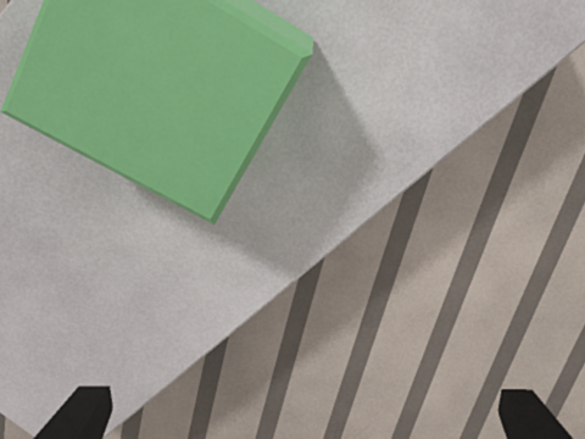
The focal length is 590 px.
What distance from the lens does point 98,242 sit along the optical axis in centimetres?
15.6

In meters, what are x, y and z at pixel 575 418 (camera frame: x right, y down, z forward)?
(0.105, 0.074, 0.218)

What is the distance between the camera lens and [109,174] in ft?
0.489

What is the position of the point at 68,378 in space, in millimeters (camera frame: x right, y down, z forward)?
(-64, 46, 173)

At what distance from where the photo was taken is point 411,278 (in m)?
0.198

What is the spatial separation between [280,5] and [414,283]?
0.105 metres

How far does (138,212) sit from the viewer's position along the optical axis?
0.500 ft

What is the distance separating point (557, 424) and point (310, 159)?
0.264 ft

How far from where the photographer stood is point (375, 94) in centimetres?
13.9

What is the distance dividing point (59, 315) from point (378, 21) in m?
0.114

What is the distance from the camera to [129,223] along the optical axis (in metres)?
0.154

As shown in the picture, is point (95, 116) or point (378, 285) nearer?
point (95, 116)

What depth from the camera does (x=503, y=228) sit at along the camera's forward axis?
190mm

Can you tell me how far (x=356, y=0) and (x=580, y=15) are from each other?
5.0 centimetres

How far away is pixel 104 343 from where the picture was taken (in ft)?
0.552
